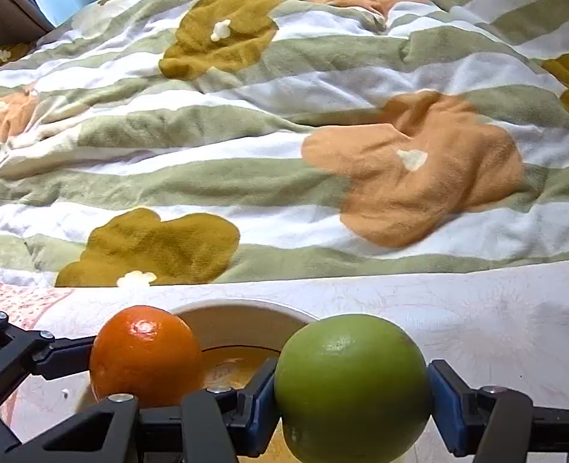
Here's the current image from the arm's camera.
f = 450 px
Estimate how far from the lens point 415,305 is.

I'd estimate 10.4 inches.

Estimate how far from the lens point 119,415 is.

I'd estimate 3.3 inches.

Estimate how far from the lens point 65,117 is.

I'd estimate 32.2 inches.

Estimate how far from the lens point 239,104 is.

I'd estimate 27.3 inches.

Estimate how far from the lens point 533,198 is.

I'd estimate 19.2 inches.

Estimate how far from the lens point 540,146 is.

I'd estimate 20.2 inches.

